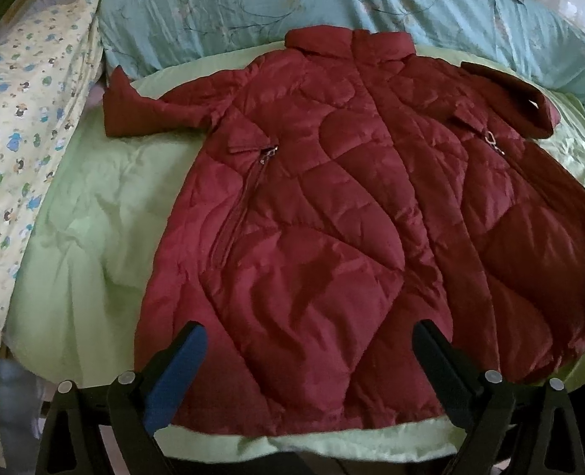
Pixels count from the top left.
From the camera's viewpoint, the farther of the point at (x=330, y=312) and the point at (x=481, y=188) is the point at (x=481, y=188).
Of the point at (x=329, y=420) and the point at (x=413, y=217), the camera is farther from the point at (x=413, y=217).
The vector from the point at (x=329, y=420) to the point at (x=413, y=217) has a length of 0.23 m.
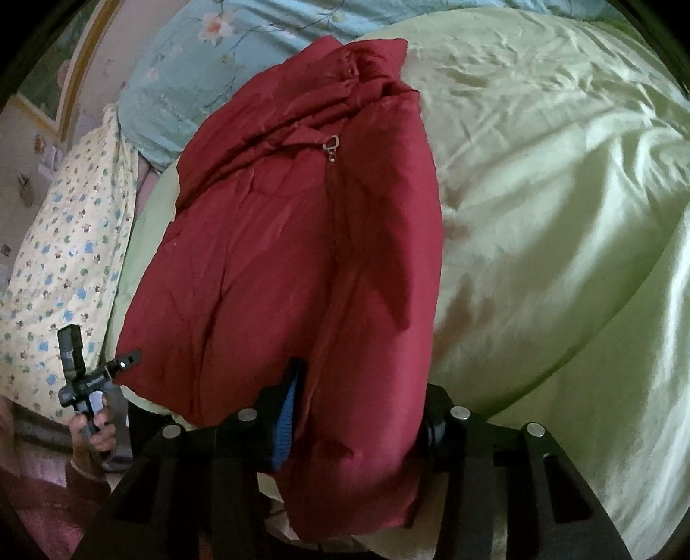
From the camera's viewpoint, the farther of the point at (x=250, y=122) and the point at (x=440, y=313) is the point at (x=250, y=122).
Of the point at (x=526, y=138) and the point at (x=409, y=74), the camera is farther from the point at (x=409, y=74).
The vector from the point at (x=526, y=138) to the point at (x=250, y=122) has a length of 0.35 m.
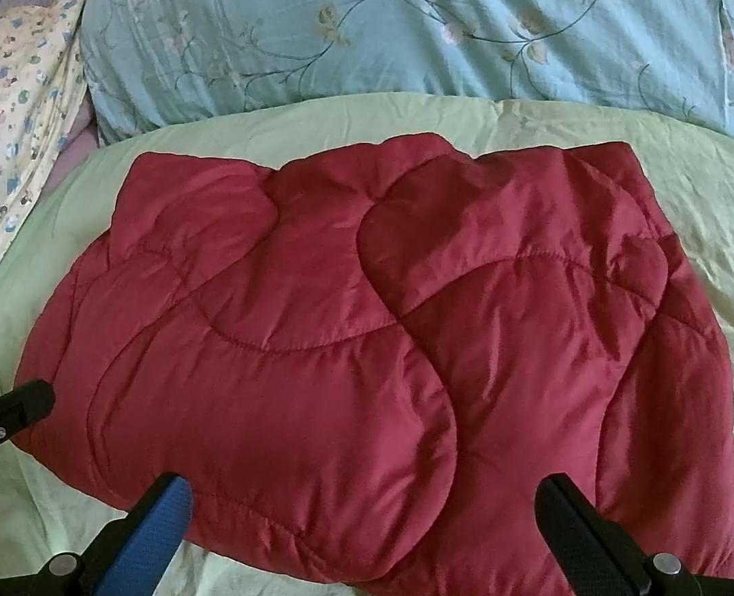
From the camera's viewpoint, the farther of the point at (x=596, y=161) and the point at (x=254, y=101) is the point at (x=254, y=101).
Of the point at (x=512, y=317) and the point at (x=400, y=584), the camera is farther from the point at (x=512, y=317).
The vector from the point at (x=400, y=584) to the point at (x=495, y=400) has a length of 0.09 m.
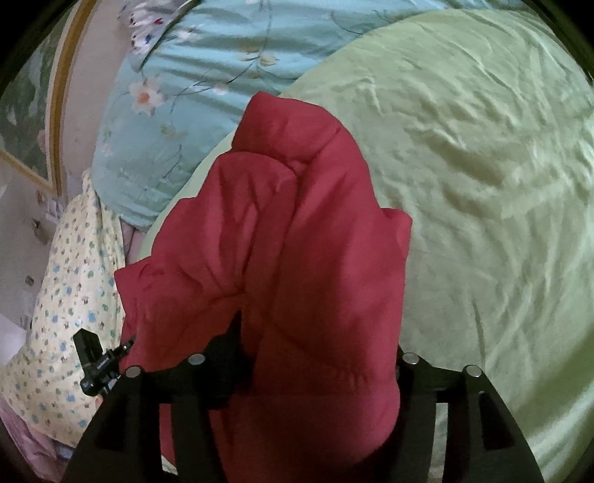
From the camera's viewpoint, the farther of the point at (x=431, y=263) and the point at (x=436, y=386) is the point at (x=431, y=263).
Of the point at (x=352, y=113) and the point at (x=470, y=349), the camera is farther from the point at (x=352, y=113).
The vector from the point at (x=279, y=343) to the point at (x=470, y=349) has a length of 0.10 m.
